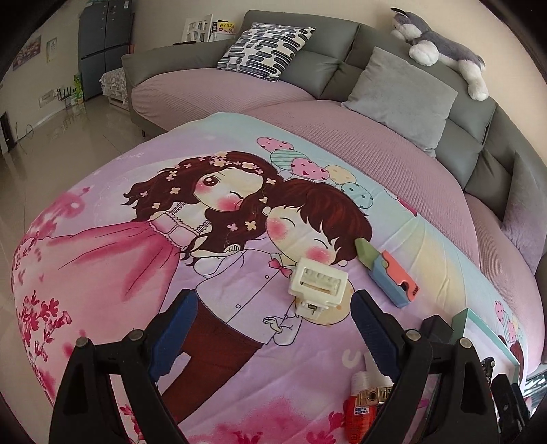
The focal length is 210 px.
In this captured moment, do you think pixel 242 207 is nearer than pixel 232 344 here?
No

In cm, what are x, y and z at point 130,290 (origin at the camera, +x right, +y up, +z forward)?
(-13.7, -5.3, 16.3)

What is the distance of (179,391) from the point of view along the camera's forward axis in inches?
4.89

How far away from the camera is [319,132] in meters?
0.459

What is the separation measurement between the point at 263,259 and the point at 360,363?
15.0 cm

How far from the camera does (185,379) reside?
132mm

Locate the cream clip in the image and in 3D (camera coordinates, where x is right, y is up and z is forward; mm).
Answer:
(317, 282), at (43, -45, 193)

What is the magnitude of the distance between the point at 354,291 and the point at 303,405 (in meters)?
0.130

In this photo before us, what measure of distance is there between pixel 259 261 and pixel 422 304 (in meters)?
0.219

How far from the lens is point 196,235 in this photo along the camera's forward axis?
0.716ft

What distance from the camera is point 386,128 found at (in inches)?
23.36

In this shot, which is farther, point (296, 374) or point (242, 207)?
point (242, 207)

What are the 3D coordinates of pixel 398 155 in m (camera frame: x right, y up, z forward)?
(0.347, 0.220, 0.476)

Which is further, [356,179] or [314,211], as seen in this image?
[356,179]

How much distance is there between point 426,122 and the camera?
53.4 centimetres

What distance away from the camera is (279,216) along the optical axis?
251mm

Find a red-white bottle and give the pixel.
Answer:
(359, 406)

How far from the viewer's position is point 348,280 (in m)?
0.219

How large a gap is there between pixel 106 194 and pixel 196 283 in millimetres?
194
